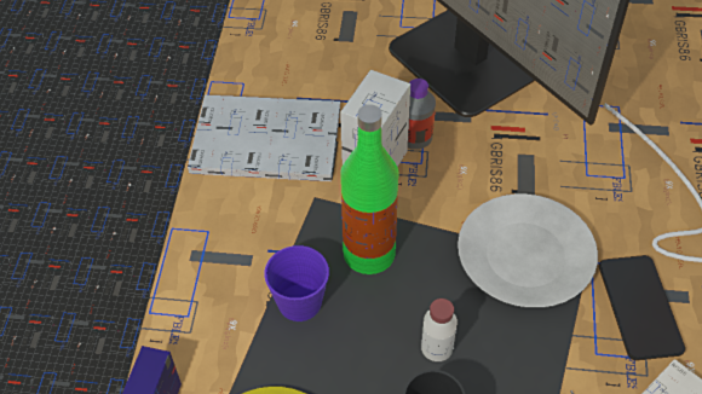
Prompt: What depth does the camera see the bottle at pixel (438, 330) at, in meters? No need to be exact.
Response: Maybe 1.2 m.

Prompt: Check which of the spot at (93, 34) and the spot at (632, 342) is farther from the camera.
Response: The spot at (93, 34).

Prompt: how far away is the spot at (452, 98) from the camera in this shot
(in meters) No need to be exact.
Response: The camera is 1.6 m from the spot at (452, 98).

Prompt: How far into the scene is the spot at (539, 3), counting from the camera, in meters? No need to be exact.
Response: 1.4 m, roughly.

